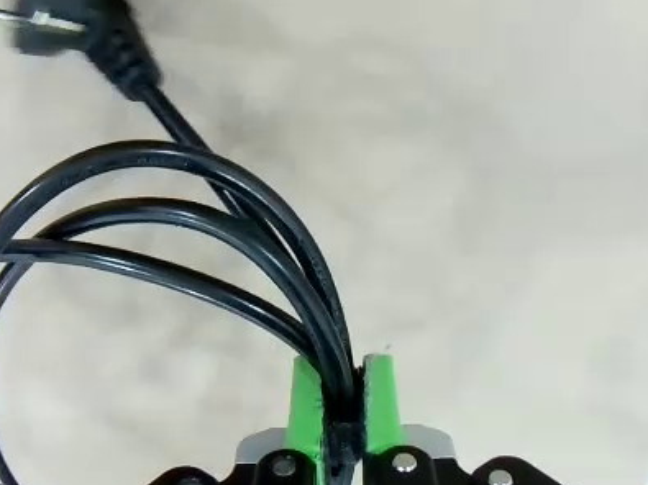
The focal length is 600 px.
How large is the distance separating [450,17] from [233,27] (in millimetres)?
72

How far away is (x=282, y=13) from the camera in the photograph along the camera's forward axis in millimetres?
184

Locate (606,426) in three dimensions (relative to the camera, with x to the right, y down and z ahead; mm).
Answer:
(146, 97, 276)

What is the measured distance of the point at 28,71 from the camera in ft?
0.62

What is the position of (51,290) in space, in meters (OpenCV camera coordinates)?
(-0.113, 0.020, 0.230)

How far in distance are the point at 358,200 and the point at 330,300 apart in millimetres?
81

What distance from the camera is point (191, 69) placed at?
0.629 feet

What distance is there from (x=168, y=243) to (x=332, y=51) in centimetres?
9.3

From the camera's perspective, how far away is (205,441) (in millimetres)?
269

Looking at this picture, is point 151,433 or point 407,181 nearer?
point 407,181

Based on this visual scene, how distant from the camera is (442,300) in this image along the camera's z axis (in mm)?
237

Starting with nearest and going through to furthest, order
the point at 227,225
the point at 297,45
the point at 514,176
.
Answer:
the point at 227,225, the point at 297,45, the point at 514,176

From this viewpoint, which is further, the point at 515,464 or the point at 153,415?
the point at 153,415

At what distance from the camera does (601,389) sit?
0.26 meters

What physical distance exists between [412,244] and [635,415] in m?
0.17

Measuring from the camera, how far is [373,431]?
0.12 m

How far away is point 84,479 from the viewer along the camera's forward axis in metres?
0.28

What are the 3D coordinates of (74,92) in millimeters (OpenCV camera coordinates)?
(-88, -53, 193)

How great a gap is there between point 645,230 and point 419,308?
0.336 feet

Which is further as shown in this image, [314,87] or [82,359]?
[82,359]

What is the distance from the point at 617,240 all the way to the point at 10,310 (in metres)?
0.26

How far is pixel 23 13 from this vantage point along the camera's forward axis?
0.545 ft

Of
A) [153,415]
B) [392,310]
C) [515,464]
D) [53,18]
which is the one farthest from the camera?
[153,415]
